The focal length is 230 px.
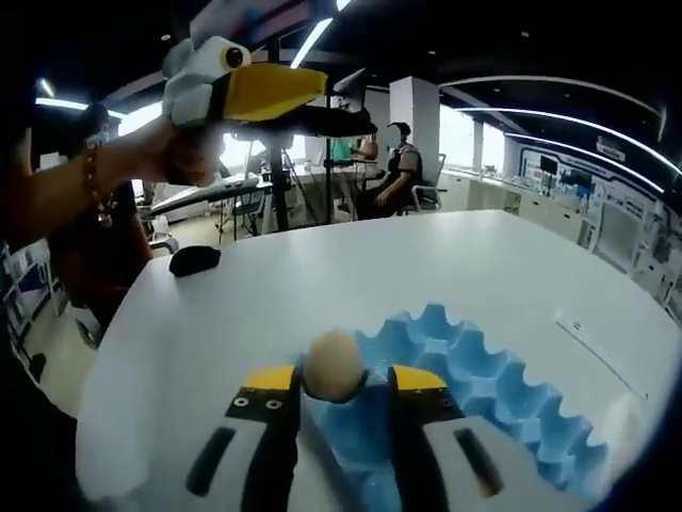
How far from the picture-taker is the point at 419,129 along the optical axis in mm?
3367

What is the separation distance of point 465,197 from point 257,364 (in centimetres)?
306.3

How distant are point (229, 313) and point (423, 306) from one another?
22.1 centimetres

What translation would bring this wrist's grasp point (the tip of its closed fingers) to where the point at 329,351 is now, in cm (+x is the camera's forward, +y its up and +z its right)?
(0.2, 0.0, -2.0)

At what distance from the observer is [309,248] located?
38.5cm

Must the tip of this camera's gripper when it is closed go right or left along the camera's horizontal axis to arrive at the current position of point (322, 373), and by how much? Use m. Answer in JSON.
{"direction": "left", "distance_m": 0.024}

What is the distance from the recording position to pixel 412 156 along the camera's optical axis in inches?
66.39

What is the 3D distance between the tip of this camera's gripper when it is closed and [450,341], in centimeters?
8.7

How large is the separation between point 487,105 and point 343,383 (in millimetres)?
6311

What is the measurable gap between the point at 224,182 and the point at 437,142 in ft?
14.510

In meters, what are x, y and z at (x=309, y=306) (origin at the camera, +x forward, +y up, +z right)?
(0.242, -0.049, -0.038)

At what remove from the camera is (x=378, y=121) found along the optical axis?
4056 millimetres

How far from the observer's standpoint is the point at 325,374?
122 millimetres

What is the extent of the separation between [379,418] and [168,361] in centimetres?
19.6

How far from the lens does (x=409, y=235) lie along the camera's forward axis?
0.446 metres

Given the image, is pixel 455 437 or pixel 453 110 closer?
pixel 455 437

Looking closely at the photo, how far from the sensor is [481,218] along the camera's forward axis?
0.610 m

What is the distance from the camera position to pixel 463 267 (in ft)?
1.051

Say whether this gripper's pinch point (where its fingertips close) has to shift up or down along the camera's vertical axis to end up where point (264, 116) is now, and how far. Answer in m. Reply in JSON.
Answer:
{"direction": "up", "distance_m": 0.144}

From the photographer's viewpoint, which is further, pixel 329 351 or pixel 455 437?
pixel 329 351

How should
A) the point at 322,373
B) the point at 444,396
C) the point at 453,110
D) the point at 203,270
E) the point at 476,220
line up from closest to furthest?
1. the point at 444,396
2. the point at 322,373
3. the point at 203,270
4. the point at 476,220
5. the point at 453,110

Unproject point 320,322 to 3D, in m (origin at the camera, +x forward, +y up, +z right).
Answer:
(0.219, -0.061, -0.024)

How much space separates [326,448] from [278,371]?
67mm

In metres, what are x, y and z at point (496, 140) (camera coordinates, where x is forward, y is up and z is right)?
(4.749, 3.610, 4.515)

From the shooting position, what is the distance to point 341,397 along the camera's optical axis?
0.117 metres

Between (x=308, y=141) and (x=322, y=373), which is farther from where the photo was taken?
(x=308, y=141)

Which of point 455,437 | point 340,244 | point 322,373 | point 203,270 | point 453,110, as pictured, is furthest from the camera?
point 453,110
